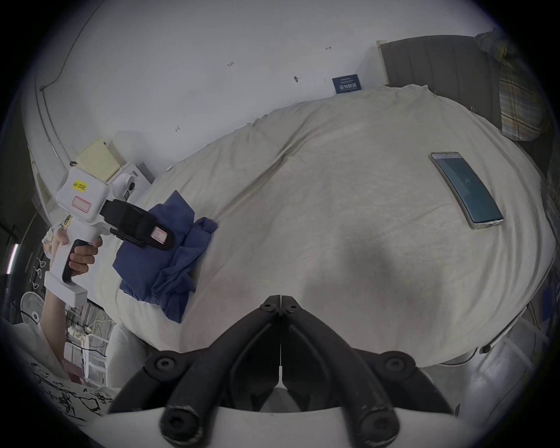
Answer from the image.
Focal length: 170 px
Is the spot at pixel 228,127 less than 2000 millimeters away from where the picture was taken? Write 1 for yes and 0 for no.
1

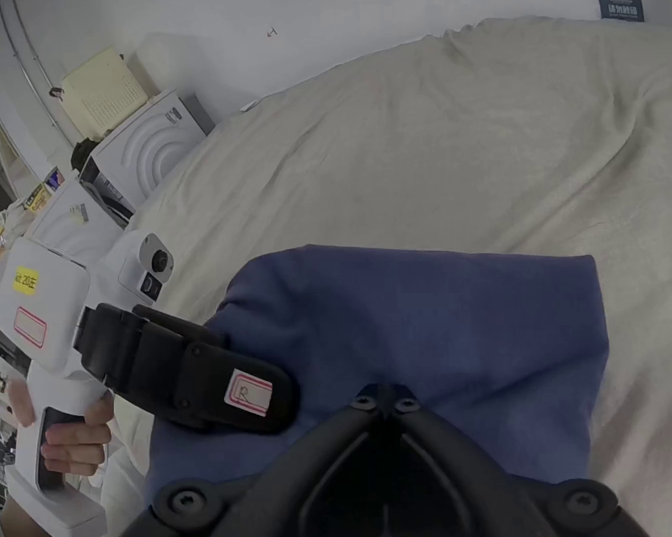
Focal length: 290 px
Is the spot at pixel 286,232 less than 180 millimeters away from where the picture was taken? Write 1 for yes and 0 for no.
0

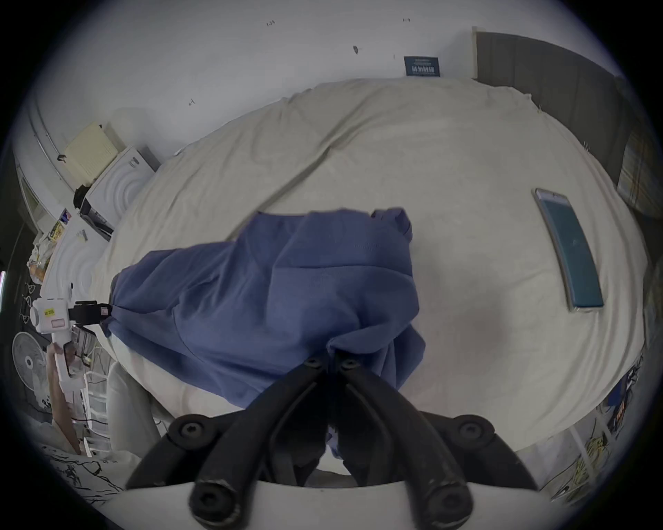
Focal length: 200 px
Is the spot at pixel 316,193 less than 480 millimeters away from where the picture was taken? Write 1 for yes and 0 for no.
1

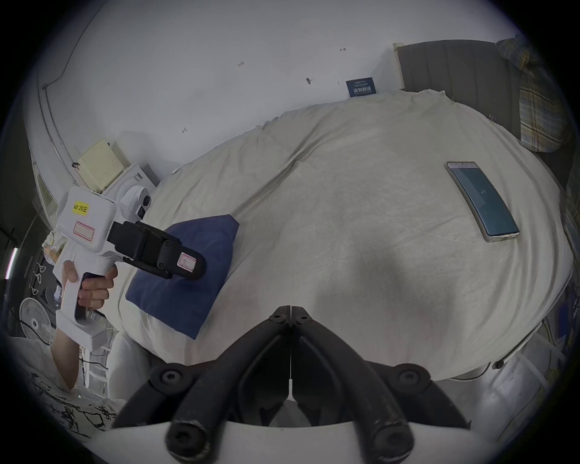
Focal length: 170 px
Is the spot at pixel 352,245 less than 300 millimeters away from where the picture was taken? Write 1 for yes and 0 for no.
1

